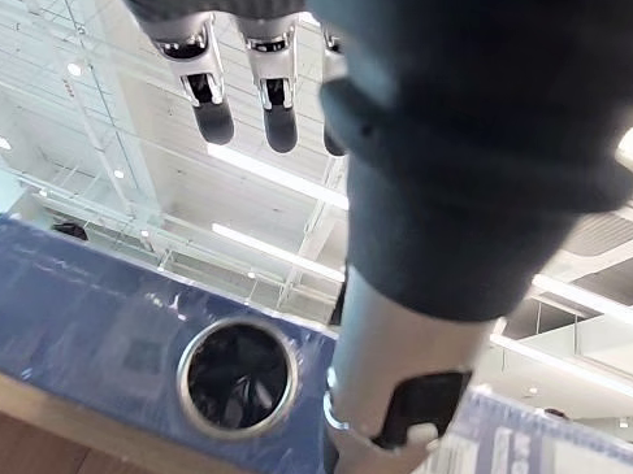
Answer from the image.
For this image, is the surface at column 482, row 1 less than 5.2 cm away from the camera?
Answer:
yes
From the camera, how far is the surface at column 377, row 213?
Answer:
5.6 cm
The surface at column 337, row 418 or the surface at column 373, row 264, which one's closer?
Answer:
the surface at column 373, row 264
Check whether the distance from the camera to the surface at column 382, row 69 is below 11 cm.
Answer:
yes
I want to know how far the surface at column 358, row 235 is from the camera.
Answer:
6.2 cm
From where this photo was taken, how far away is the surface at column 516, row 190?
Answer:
4.5 cm
